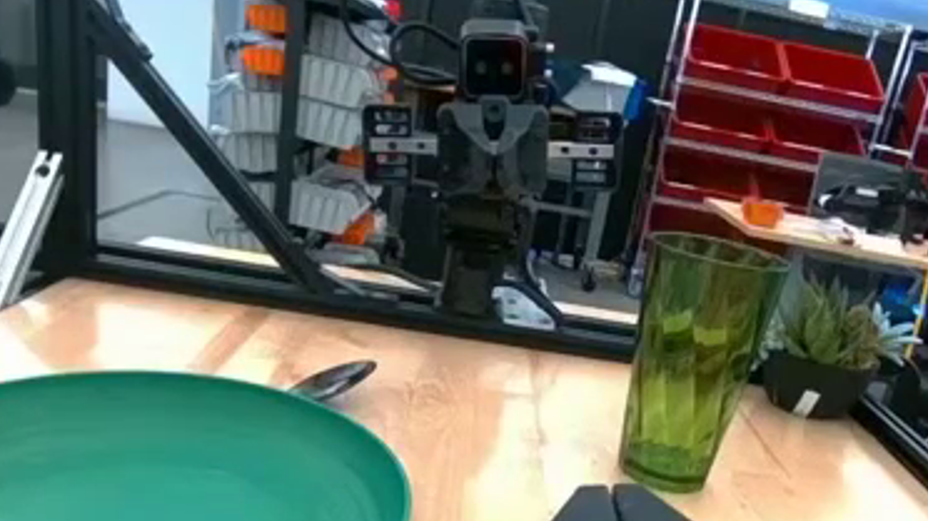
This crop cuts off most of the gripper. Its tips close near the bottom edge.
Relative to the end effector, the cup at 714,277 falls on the right.
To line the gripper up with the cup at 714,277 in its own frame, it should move 0.103 metres to the right and 0.060 metres down.
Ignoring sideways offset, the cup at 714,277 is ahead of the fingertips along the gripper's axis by 0.383 metres.
